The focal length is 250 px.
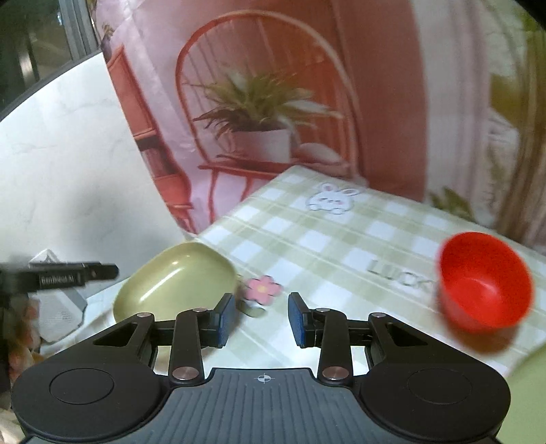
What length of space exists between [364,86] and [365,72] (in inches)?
0.90

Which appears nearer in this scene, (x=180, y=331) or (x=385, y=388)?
(x=385, y=388)

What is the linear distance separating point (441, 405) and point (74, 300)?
1261 mm

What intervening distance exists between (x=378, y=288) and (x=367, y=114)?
0.261 metres

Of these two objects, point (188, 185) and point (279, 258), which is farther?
point (188, 185)

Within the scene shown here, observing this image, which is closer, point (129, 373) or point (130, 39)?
point (129, 373)

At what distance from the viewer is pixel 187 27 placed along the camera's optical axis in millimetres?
367

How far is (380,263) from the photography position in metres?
0.273

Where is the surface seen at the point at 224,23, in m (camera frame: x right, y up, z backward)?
(-0.063, 0.377, -0.328)

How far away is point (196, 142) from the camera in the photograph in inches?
24.92

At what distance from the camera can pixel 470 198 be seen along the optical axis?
29.6 cm

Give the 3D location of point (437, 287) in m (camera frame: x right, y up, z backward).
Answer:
(0.194, -0.053, -0.225)

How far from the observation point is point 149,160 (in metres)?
0.792

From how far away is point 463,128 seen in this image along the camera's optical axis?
23.9 centimetres

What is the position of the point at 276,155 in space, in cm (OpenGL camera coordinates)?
(3.7, 17.7, -53.0)

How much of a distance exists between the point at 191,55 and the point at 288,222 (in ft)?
1.324

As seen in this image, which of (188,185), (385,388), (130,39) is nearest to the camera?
(385,388)

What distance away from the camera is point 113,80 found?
2.002 feet

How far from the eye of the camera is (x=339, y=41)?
0.868ft

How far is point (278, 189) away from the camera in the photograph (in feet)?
1.479

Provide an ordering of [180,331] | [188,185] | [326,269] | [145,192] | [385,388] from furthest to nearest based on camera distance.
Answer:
[145,192] > [188,185] > [326,269] > [180,331] > [385,388]

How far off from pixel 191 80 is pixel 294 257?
0.448 metres

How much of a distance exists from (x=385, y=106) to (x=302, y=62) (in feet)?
0.477
